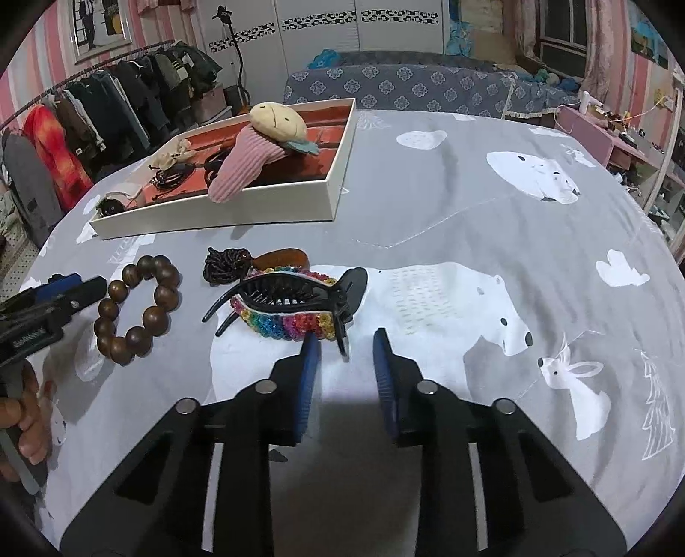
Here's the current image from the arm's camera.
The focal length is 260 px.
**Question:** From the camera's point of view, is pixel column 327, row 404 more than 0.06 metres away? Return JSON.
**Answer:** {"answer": true}

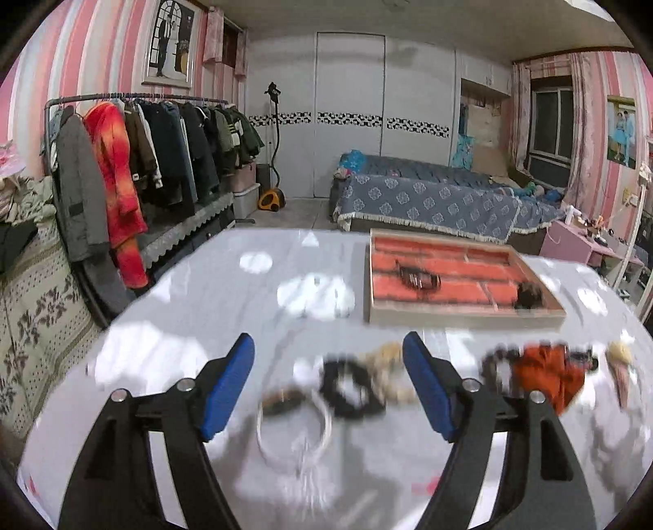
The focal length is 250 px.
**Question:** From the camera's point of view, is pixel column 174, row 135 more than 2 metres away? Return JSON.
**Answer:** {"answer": false}

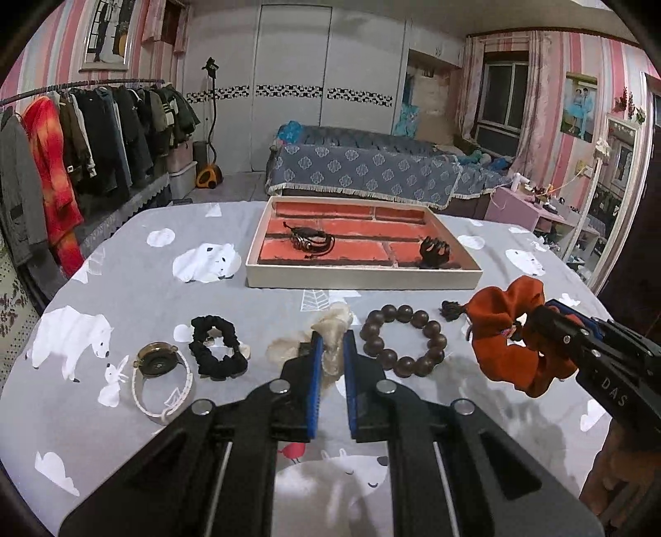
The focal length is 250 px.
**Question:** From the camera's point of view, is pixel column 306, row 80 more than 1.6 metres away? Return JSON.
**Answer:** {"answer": true}

